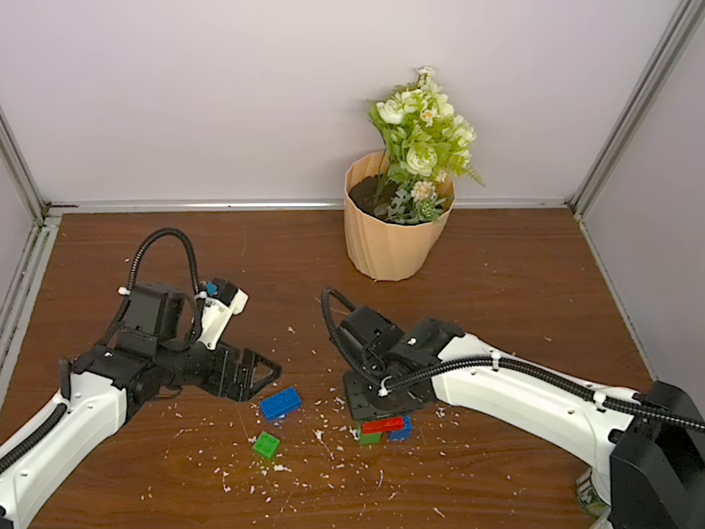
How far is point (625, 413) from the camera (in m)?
0.468
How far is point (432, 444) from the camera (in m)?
0.903
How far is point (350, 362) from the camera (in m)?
0.656
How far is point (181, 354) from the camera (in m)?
0.712
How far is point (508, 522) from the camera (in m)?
0.825
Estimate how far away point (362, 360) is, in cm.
65.8
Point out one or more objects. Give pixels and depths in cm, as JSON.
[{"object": "green lego brick", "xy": [266, 445], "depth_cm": 88.4}, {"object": "beige ribbed flower pot", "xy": [382, 250], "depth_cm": 100.3}]
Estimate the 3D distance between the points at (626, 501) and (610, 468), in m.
0.036
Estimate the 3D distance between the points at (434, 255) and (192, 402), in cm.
53.0
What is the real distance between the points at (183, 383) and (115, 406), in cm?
15.1
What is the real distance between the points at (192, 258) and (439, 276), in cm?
57.9
